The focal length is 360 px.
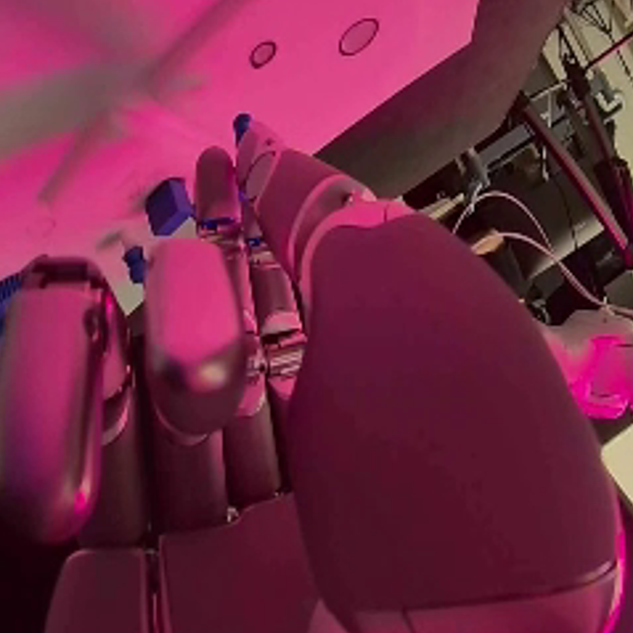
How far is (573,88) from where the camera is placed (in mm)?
537

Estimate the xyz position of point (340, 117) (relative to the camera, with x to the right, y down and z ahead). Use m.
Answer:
(0.016, -0.111, 0.233)

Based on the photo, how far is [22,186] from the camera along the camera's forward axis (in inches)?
4.73

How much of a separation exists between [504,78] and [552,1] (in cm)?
13.0

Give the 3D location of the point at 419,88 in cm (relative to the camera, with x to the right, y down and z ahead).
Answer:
(8.5, -15.2, 26.4)

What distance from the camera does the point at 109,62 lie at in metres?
0.10

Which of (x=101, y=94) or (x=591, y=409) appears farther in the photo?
(x=591, y=409)

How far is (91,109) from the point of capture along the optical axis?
0.11 metres

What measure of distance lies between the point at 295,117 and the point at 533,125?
1.805ft

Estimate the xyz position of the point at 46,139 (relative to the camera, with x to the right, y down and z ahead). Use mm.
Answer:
(-106, -52, 109)

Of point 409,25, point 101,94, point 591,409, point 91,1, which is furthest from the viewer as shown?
point 591,409

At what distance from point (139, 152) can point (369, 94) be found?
0.503 ft

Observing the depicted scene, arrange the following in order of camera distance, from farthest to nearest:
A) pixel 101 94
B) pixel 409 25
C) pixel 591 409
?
pixel 591 409 → pixel 409 25 → pixel 101 94

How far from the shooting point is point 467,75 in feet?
0.95

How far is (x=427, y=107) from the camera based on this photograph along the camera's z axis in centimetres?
31.6

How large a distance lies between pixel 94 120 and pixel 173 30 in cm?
4.4

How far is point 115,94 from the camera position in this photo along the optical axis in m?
0.11

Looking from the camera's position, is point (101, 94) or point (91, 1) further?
point (101, 94)

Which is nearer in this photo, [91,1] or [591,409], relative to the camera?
[91,1]

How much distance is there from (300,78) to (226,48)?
0.05 meters

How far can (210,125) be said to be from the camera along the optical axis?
159 mm

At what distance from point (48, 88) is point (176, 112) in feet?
0.18

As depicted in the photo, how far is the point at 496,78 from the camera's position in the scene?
0.33 meters
